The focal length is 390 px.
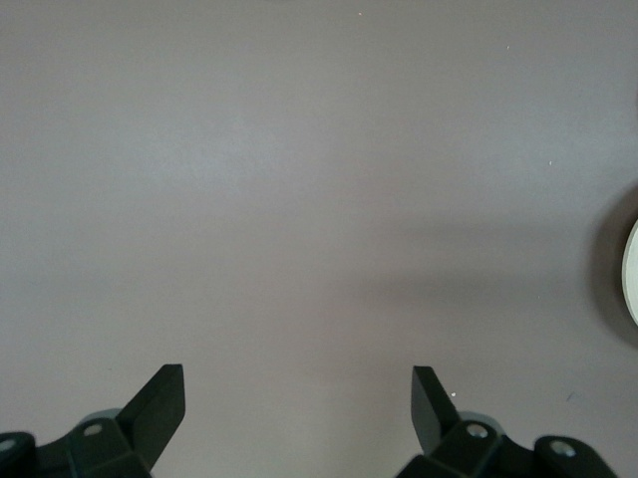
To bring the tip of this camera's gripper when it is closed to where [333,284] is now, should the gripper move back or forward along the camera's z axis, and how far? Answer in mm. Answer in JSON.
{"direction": "forward", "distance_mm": 451}

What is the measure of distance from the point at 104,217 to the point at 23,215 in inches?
5.35

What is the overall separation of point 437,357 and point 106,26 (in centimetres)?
72.5

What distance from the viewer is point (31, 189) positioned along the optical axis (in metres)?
0.617

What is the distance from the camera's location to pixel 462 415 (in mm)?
636

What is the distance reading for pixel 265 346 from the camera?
0.635m

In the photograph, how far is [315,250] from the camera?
0.609 meters

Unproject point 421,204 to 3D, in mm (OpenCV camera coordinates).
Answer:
(151, -59, 591)

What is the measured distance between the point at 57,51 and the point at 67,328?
17.42 inches

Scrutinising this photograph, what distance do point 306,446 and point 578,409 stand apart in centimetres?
45.3

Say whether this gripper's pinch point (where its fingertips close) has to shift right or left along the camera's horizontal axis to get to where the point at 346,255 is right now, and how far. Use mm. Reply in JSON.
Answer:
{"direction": "right", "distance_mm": 48}

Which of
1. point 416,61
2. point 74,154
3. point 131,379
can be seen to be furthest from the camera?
point 131,379

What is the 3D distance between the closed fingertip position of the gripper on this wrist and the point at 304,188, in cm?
45.6

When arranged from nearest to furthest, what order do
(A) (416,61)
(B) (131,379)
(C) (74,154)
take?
(A) (416,61) → (C) (74,154) → (B) (131,379)

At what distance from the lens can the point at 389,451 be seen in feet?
2.135

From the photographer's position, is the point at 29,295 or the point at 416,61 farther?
the point at 29,295

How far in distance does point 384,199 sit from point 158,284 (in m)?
0.389

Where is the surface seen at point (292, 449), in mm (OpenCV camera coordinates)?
(-51, 354, 659)

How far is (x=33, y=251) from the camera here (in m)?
0.631

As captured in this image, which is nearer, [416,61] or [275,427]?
[416,61]

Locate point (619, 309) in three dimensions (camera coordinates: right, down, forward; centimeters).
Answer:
(46.6, 10.3, 60.0)

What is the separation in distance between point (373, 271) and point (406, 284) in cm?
5.6

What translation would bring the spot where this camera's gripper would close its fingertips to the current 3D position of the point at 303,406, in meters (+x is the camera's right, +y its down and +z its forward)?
(-0.021, 0.212, 0.482)

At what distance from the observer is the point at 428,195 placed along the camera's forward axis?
0.588 m

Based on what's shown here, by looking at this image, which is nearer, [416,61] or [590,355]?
[416,61]

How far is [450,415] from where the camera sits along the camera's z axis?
0.378 feet

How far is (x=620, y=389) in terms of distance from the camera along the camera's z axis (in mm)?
618
